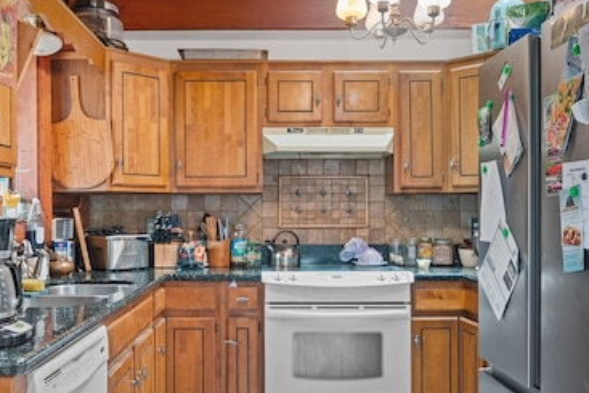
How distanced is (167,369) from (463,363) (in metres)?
1.69

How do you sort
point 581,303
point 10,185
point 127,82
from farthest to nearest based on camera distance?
point 127,82, point 10,185, point 581,303

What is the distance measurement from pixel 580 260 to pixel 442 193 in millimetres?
2342

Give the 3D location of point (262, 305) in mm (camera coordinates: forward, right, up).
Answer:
(3195, -191, -638)

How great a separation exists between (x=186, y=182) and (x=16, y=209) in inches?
46.1

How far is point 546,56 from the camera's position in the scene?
5.40 feet

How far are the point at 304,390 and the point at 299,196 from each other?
4.40 feet

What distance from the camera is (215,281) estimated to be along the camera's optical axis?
10.5 ft

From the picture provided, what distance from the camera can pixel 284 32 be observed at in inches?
153

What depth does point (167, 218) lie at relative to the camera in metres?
3.68

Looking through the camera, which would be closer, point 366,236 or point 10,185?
point 10,185

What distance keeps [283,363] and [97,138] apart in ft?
5.60

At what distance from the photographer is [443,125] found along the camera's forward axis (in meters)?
3.60

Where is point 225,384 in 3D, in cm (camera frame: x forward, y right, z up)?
(315, -40, -109)

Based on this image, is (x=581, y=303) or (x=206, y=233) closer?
(x=581, y=303)

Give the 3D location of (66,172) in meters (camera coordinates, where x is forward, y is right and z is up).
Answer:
(3.17, -1.34, 0.14)

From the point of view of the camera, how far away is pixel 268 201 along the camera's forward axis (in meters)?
3.86

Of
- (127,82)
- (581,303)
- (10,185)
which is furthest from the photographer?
(127,82)

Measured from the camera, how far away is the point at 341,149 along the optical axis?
137 inches

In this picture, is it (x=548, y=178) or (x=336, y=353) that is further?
(x=336, y=353)

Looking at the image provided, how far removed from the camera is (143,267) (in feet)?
11.2

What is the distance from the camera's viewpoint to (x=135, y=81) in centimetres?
339

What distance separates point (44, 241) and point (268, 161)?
1.63 metres
